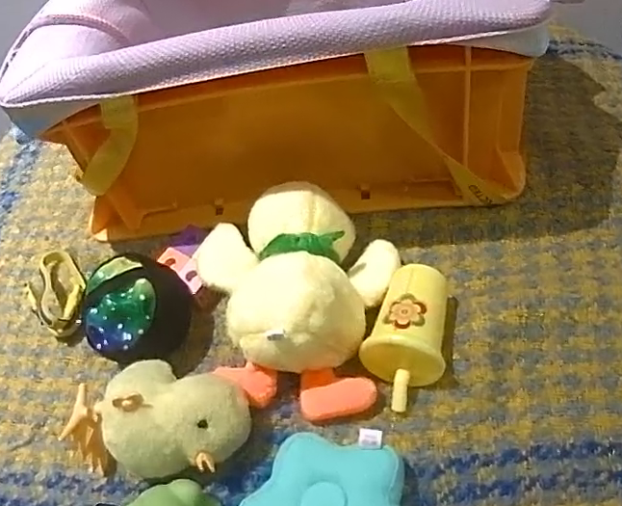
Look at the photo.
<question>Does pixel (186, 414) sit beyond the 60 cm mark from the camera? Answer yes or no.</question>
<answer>no</answer>
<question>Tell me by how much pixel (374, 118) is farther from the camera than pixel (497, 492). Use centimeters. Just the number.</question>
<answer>7.2</answer>
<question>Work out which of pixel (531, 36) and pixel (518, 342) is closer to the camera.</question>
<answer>pixel (531, 36)</answer>
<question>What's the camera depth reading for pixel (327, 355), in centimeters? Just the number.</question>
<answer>30.1</answer>
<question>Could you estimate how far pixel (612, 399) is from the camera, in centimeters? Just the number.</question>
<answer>28.0</answer>
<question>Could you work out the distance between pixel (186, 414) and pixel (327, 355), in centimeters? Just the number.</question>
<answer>7.9</answer>
